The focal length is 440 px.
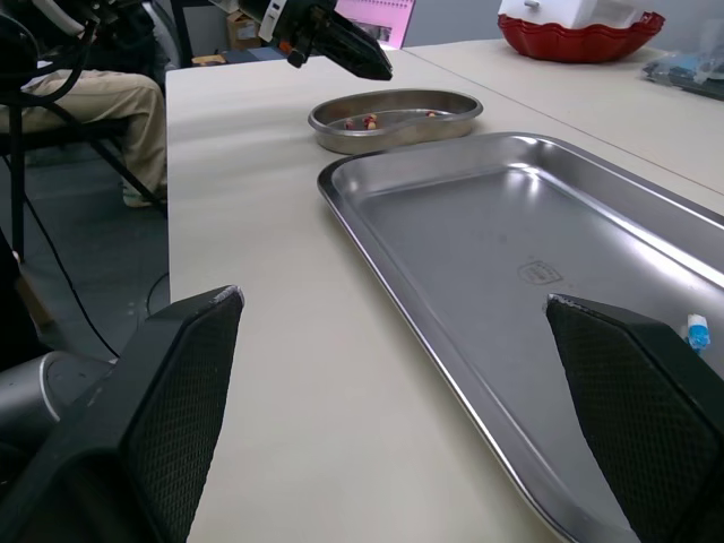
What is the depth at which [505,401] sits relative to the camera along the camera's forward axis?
7.27 inches

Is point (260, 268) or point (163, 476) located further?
point (260, 268)

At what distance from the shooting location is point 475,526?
14.3 cm

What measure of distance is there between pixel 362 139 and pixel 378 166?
0.058m

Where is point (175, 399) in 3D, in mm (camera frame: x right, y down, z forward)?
(-28, 19, 66)

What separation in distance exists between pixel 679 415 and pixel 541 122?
1.494 ft

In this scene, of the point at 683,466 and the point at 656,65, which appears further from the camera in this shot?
the point at 656,65

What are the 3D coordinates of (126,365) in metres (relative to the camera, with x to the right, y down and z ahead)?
(-0.034, 0.014, 0.064)

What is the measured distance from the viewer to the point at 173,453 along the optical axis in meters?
0.065

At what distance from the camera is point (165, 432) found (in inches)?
2.49

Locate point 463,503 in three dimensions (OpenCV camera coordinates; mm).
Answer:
(36, 80, 149)

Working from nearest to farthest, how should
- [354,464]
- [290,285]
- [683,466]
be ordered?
[683,466] → [354,464] → [290,285]

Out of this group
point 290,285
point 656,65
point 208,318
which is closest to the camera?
point 208,318

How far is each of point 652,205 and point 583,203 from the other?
0.152 feet

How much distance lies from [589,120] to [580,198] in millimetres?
188

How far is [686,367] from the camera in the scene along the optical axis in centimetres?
6.5

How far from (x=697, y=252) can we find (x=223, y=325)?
281 millimetres

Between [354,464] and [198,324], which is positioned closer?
[198,324]

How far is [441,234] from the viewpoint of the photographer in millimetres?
292

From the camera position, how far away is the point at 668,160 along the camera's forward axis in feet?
1.222

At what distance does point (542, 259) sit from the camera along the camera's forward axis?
0.266 metres

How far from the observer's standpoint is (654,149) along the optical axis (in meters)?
0.391

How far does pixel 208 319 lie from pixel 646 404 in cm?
7.5
